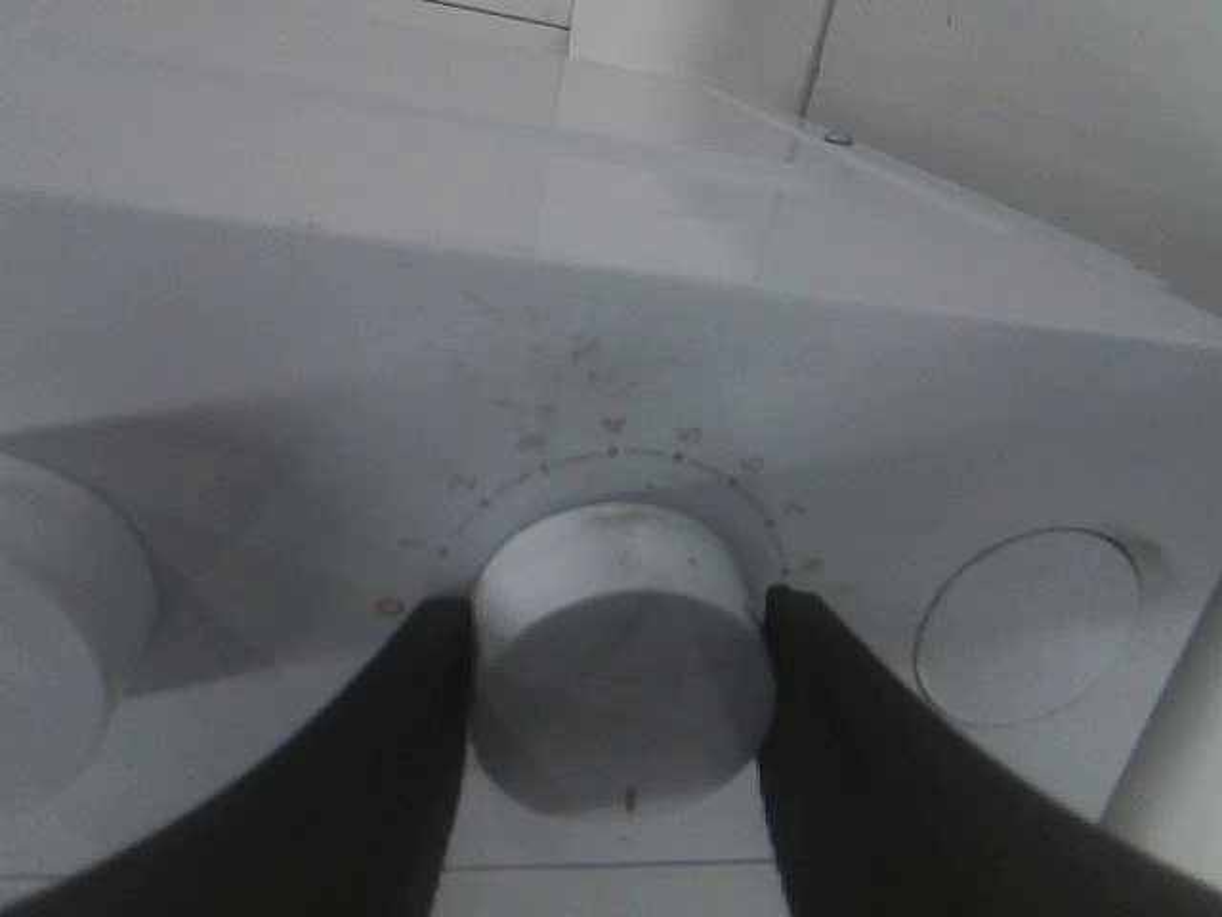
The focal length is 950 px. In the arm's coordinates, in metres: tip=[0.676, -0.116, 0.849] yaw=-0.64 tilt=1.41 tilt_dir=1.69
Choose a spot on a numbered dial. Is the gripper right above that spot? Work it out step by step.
Numbered dial: pixel (615, 696)
Where the gripper would land: (612, 669)
Offset right in the picture ≈ 0.011 m
Offset up in the picture ≈ -0.005 m
Picture right, in the arm's axes = (cos(yaw), sin(yaw)) = (cos(-0.64), sin(-0.64)) = (0.802, -0.597)
Picture up, in the arm's axes = (-sin(yaw), cos(yaw)) = (0.597, 0.802)
Move = offset right × picture right + offset up × picture up = 0.011 × (0.802, -0.597) + (-0.005) × (0.597, 0.802) = (0.006, -0.011) m
New position = tip + move = (0.676, -0.116) + (0.006, -0.011) = (0.682, -0.127) m
Distance to move = √(0.006² + (-0.011)²) = 0.013 m
Lined up (within 0.02 m)? 0.013 < 0.02, so yes
